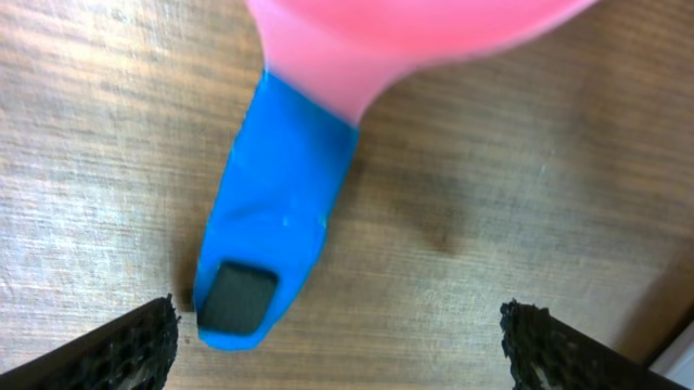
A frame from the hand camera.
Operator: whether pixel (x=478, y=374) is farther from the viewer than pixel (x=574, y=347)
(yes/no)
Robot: yes
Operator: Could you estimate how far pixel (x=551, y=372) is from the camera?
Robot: 3.1 in
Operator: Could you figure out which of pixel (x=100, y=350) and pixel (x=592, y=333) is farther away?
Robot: pixel (x=592, y=333)
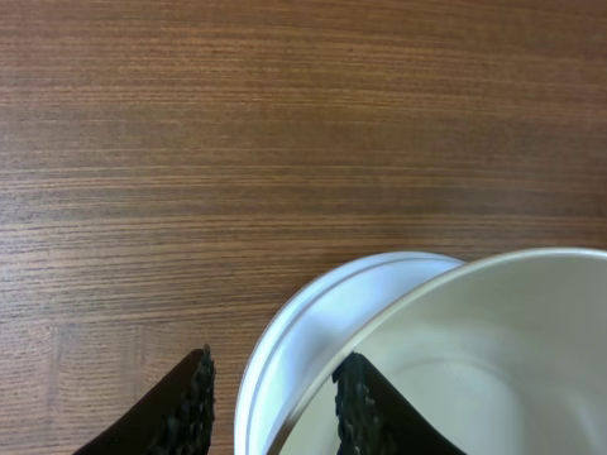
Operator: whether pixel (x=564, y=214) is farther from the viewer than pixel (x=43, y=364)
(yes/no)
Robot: yes
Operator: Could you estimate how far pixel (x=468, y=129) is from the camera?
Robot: 8.8 in
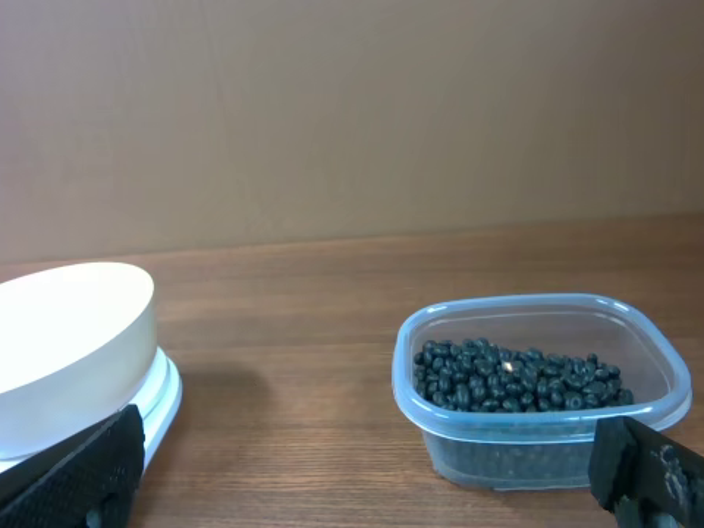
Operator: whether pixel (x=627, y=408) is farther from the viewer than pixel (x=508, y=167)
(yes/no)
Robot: no
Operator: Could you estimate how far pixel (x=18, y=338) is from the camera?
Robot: 15.1 in
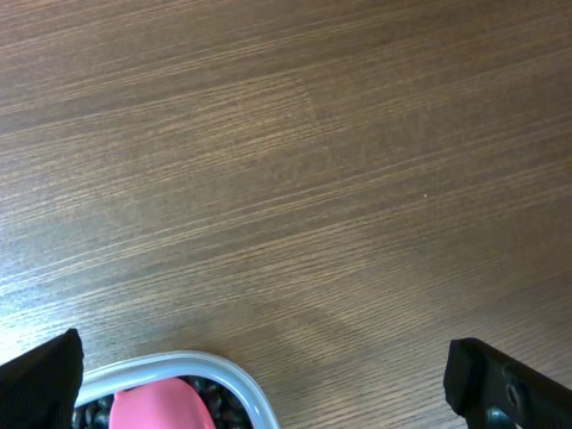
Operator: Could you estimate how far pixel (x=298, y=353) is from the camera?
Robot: 10.1 in
